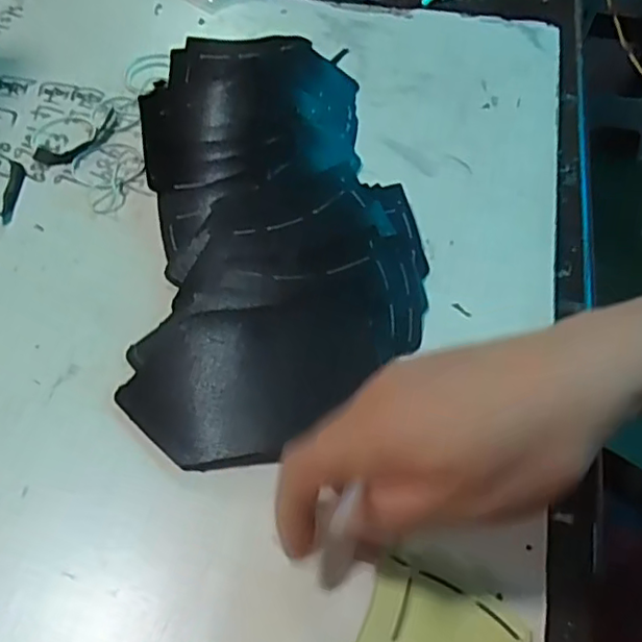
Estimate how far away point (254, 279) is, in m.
0.368
